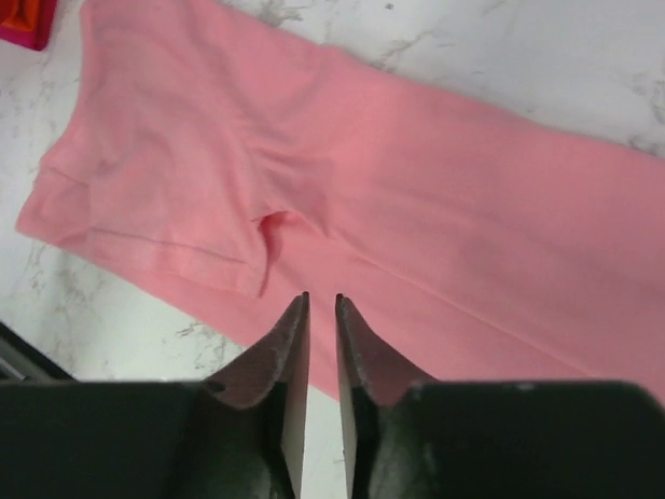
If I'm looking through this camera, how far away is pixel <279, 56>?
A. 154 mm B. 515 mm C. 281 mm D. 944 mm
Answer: C
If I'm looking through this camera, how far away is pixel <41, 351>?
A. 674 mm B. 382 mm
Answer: B
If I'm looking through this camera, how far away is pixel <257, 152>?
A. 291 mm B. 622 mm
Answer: A
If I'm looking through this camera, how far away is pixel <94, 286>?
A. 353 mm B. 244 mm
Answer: A
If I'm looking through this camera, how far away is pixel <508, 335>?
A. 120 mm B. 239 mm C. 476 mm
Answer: B
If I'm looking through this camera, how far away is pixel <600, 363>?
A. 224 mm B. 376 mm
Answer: A
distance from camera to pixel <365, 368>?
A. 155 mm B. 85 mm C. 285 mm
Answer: B
